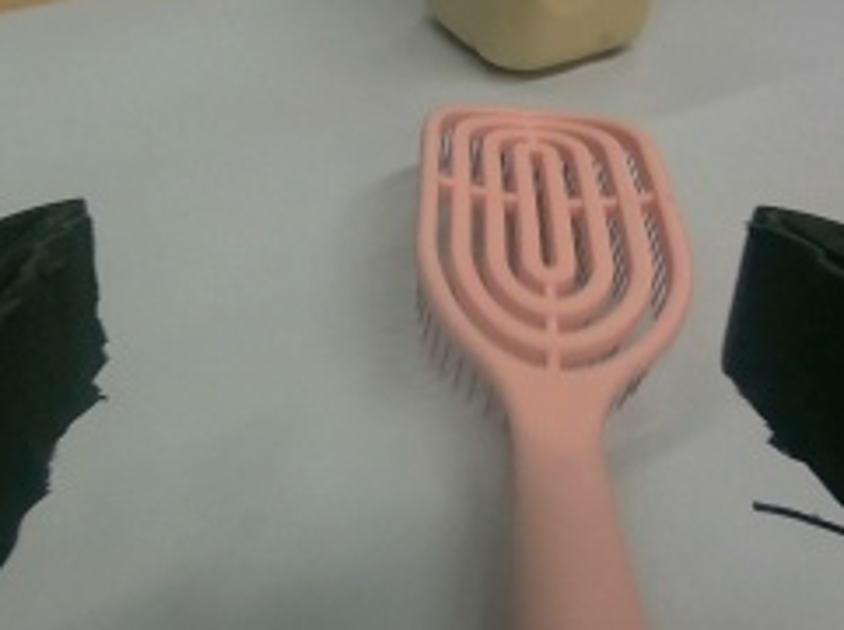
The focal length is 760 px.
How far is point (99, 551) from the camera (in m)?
0.182
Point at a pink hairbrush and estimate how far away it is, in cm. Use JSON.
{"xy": [551, 246], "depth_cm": 21.1}
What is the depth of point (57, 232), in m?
0.086
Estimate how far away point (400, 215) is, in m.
0.268
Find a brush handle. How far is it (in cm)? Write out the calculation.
Pixel: (576, 600)
Opposite edges: (516, 535), (621, 535)
Size in pixels = 621 − 516 = 105 px
True size ≈ 2.1 cm
Depth = focal length × true size / size in pixels = 760 × 2.1 / 105 = 15.2 cm
